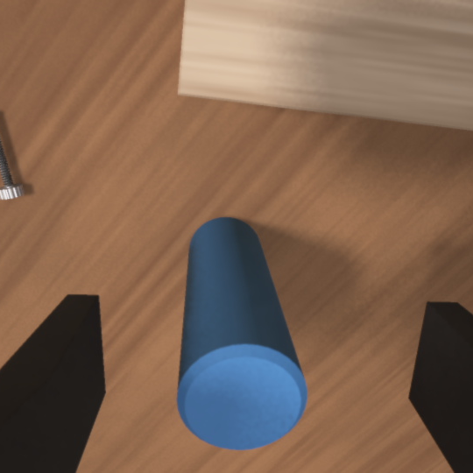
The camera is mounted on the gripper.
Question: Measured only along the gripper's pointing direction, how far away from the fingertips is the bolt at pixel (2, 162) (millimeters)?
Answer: I'd say 48 mm.

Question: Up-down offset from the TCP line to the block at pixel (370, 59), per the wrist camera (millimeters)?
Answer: That's 58 mm up, gripper frame.

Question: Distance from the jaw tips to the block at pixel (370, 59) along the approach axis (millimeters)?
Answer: 11 mm in the pointing direction.

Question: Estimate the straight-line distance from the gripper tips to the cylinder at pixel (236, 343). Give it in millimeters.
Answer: Close to 19 mm.

